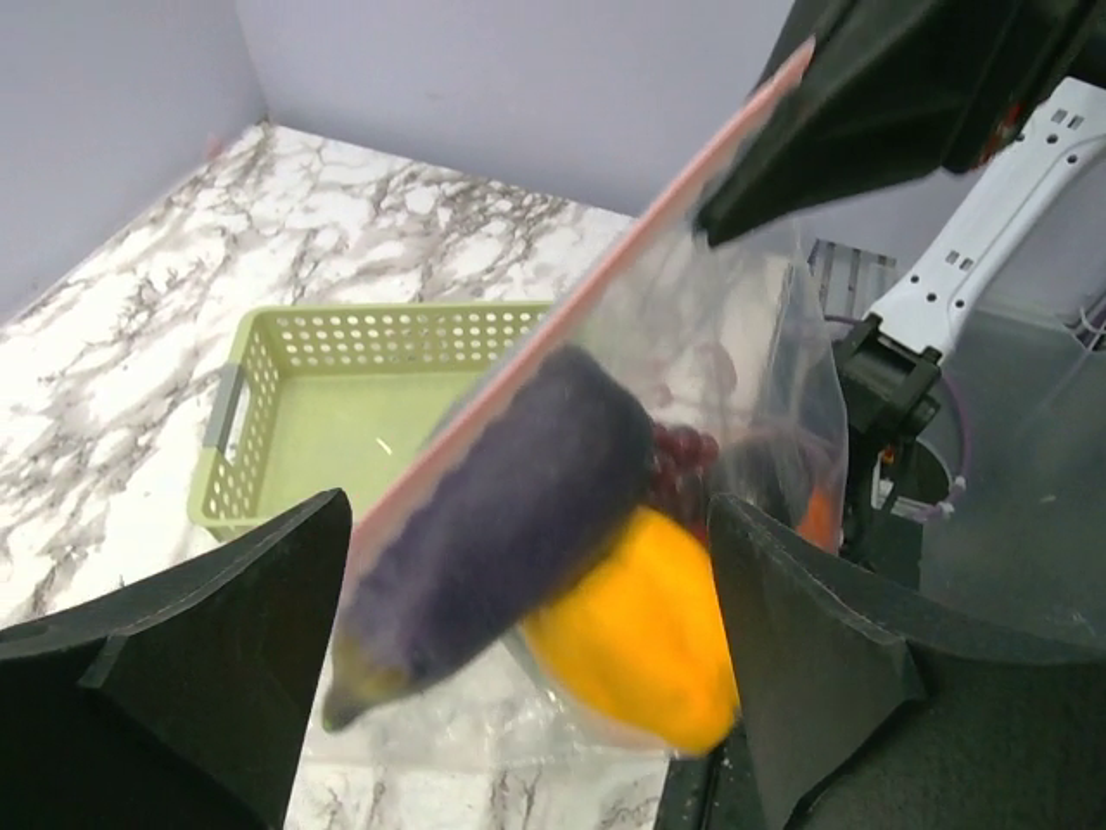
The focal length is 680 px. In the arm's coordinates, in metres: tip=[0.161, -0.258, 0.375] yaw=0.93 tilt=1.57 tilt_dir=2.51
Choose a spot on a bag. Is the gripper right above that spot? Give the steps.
Bag: pixel (609, 644)
Spot straight below the gripper: (529, 819)
Gap right in the image ≈ 0.027 m
Gap up in the image ≈ 0.010 m
Image right, in the arm's axes = (cos(yaw), sin(yaw)) = (cos(0.93), sin(0.93)) = (0.598, 0.802)
Image up, in the arm's axes = (-sin(yaw), cos(yaw)) = (-0.802, 0.598)
Move = gap right × image right + gap up × image up = 0.027 × (0.598, 0.802) + 0.010 × (-0.802, 0.598) = (0.008, 0.028) m
New position = tip + move = (0.161, -0.258) + (0.008, 0.028) = (0.169, -0.230) m
Distance to move = √(0.008² + 0.028²) = 0.029 m
Lined up (within 0.02 m)? 0.029 ≥ 0.02, so no
